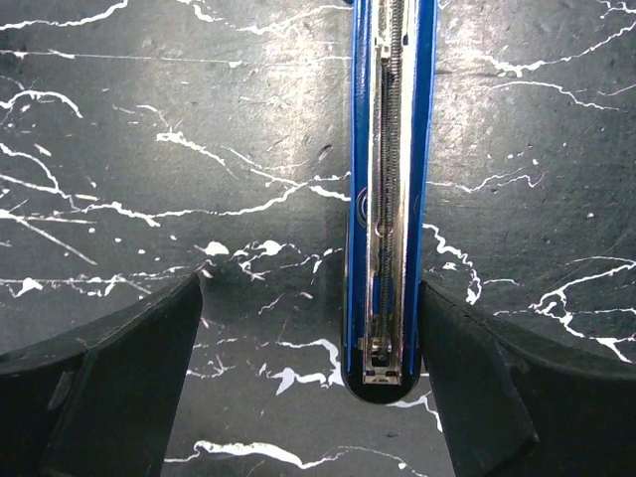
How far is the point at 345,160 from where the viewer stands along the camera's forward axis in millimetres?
145

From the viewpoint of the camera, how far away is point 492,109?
138 millimetres

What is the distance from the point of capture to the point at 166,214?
153 millimetres

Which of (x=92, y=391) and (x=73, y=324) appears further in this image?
(x=73, y=324)

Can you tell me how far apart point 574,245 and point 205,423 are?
169mm

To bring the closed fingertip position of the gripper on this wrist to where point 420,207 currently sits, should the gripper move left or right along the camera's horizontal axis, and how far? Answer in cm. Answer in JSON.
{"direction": "right", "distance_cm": 3.8}

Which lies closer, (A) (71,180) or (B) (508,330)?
(B) (508,330)

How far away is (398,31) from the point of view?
121 millimetres

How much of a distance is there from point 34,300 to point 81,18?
114mm

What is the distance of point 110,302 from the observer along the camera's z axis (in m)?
0.162

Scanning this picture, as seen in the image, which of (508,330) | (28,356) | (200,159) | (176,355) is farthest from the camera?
(200,159)

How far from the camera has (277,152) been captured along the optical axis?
0.146 metres

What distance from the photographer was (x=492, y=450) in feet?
0.278

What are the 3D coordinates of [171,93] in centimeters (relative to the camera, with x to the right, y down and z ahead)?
(-5.2, -5.5, 14.4)

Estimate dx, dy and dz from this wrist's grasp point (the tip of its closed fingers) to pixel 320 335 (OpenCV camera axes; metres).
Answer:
(0.006, 0.020, 0.010)

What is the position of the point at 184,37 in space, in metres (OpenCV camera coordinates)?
(-0.046, -0.074, 0.140)

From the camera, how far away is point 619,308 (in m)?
0.150

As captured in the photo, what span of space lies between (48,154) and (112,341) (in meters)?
0.104

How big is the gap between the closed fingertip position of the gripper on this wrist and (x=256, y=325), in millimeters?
28

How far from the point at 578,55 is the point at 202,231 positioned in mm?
150

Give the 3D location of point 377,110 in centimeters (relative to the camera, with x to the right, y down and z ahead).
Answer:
(2.1, -4.2, 12.5)

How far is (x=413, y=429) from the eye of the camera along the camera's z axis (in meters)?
0.166

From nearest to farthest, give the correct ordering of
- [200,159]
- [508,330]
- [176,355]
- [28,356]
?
[28,356] → [508,330] → [176,355] → [200,159]

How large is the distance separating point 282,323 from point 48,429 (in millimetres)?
100

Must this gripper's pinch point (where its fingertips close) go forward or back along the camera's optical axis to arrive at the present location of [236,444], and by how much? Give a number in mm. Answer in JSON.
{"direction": "forward", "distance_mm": 23}

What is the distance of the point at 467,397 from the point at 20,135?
0.594 ft

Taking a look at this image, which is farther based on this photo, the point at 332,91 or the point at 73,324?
the point at 73,324
